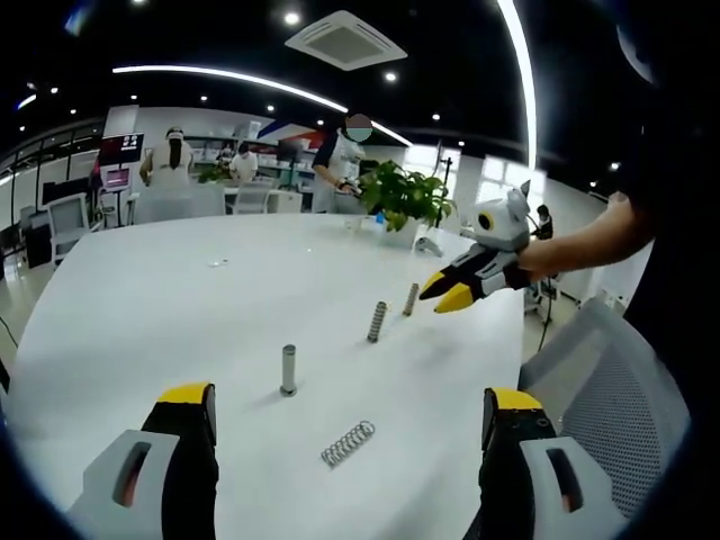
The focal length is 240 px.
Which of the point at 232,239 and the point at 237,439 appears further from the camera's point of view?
the point at 232,239

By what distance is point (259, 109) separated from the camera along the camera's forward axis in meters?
3.917

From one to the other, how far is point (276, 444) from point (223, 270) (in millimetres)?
386

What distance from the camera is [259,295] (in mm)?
377

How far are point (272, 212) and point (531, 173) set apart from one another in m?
4.829

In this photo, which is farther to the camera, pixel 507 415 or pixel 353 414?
pixel 353 414

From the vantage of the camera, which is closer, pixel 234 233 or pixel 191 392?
pixel 191 392

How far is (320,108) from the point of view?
14.995 ft

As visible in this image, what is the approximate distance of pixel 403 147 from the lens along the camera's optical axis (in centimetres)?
523.3

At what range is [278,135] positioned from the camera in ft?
14.848

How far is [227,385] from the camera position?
0.642 feet

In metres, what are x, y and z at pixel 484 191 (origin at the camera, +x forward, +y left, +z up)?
(4.381, -2.777, 1.887)

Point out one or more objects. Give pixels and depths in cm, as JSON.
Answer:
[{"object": "loose spring", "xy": [348, 443], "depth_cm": 16.6}, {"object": "bare pin", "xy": [288, 369], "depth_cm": 19.5}]

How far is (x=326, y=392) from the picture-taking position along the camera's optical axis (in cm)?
22.2

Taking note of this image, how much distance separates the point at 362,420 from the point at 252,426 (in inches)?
3.96

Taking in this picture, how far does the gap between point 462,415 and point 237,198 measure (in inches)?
124.03

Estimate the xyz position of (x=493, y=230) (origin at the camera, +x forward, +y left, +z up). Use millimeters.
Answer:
(276, -183, 65)

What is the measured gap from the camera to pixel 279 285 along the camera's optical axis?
427 mm
